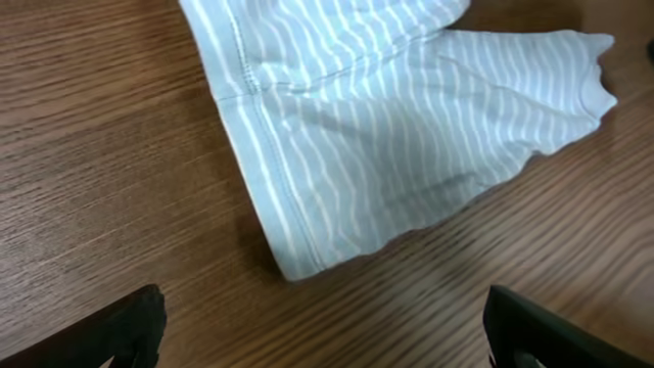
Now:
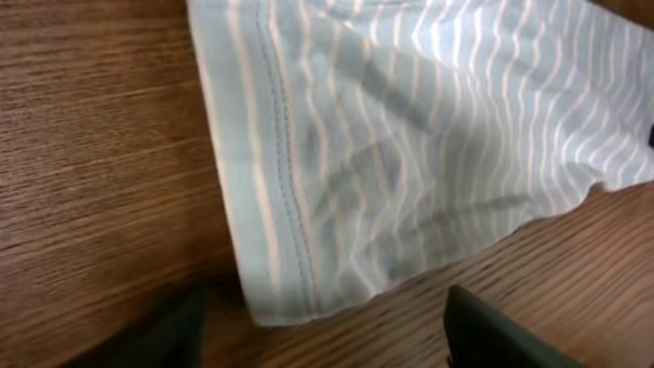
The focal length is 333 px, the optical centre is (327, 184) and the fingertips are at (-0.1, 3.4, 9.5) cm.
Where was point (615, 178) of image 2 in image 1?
[548, 144]
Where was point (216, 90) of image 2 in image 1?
[239, 147]
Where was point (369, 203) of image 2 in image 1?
[342, 195]
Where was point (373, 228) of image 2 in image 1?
[350, 210]
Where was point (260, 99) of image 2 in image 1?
[262, 147]
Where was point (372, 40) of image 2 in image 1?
[322, 99]
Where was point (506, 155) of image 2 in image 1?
[442, 148]
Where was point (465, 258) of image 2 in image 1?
[431, 224]
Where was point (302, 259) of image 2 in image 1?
[305, 233]
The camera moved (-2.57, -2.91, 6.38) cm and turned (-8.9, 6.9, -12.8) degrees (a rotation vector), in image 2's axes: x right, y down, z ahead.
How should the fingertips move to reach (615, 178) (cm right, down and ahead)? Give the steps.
In image 1: (548, 144)
Lens distortion: small
Corrected for the turn = (548, 144) rotated by (8.9, -6.9, 12.8) degrees = (507, 139)
Disparity in x = 507 − 615 = -108 px
Pixels from centre = 507 − 327 = 180 px
Depth = (focal length × move right − pixels from centre × move ahead) / disparity = (333 × (-2.57) − 180 × 6.38) / (-108) = (-855.81 − 1148.4) / (-108) = -2004.21 / (-108) = 18.6 cm
Right of the camera ≈ 16.3 cm
Down from the camera ≈ -0.4 cm
From the fingertips = (right, down, depth) − fingertips = (16.3, -0.4, 18.6) − (-0.1, 3.4, 9.5) = (16.4, -3.8, 9.1) cm
Would closing now pinch that exact spot? no
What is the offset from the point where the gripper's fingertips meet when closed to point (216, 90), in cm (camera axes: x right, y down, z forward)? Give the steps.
In image 1: (239, 147)
Lens distortion: small
Corrected for the turn = (239, 147) rotated by (8.9, -6.9, 12.8) degrees = (208, 66)
Disparity in y = 66 − 90 = -24 px
Pixels from centre = 66 − 184 = -118 px
Depth = (focal length × move down − pixels from centre × move ahead) / disparity = (333 × (-2.91) − (-118) × 6.38) / (-24) = (-969.03 − (-752.84)) / (-24) = -216.19 / (-24) = 9.0 cm
Right of the camera = (x − centre x) × depth / focal length = (216 − 327) × 9.0 / 333 = -3.0 cm
Down from the camera = (y − centre y) × depth / focal length = (90 − 184) × 9.0 / 333 = -2.5 cm
From the fingertips = (right, down, depth) − fingertips = (-3.0, -2.5, 9.0) − (-0.1, 3.4, 9.5) = (-2.9, -5.9, -0.5) cm
Would closing now pinch that exact spot? no
